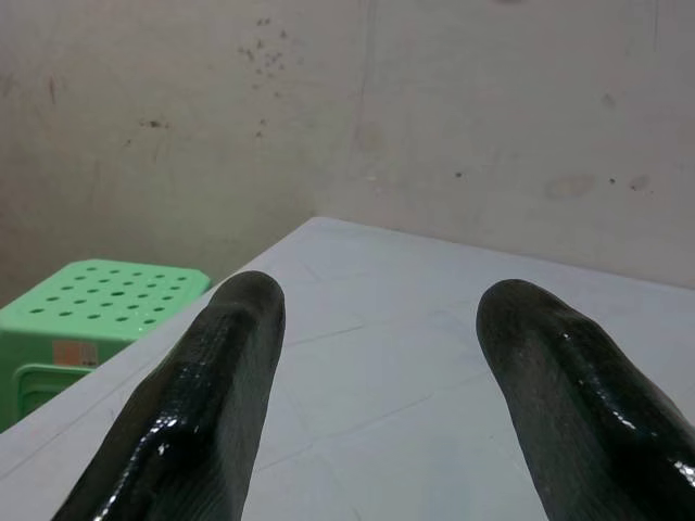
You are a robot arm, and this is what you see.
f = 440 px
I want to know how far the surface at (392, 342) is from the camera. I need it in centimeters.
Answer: 41.5cm.
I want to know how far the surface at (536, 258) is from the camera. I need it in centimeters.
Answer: 84.0cm.
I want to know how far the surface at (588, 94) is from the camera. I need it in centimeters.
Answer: 80.7cm.
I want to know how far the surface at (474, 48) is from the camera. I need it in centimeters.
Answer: 79.3cm.
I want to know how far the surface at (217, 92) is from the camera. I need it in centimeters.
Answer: 81.9cm.
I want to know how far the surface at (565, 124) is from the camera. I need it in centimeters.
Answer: 81.0cm.
